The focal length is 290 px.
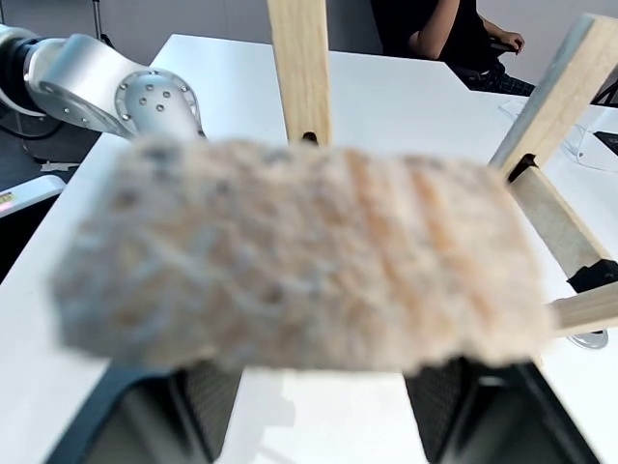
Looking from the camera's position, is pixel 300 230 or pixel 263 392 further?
pixel 263 392

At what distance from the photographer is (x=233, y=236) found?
0.061 m

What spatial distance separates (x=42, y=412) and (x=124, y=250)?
0.769 ft

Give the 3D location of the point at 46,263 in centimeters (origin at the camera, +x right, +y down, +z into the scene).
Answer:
(-24.8, 1.6, 27.2)

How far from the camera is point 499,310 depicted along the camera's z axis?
63mm

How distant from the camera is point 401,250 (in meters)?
0.061

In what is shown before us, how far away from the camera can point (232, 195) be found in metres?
0.066

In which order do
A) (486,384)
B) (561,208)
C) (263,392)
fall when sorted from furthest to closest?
(263,392), (561,208), (486,384)

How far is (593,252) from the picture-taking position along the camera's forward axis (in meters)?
0.142

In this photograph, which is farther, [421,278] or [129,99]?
[129,99]

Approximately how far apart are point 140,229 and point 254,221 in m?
0.024

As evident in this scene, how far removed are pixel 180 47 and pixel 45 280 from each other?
0.576 metres

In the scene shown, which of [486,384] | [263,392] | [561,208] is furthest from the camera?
[263,392]

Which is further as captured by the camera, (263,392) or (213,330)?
(263,392)

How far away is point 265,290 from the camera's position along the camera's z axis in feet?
0.185

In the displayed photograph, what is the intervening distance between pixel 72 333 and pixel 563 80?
8.33 inches

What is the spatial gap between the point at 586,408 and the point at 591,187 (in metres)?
0.373

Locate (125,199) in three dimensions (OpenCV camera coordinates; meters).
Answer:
(-0.042, -0.010, 0.066)

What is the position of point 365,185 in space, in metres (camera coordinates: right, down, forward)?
(0.012, -0.014, 0.068)

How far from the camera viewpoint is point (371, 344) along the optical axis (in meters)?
0.056

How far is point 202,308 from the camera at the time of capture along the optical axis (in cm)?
5.7

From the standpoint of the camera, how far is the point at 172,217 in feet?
0.209

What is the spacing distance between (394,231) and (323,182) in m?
0.020
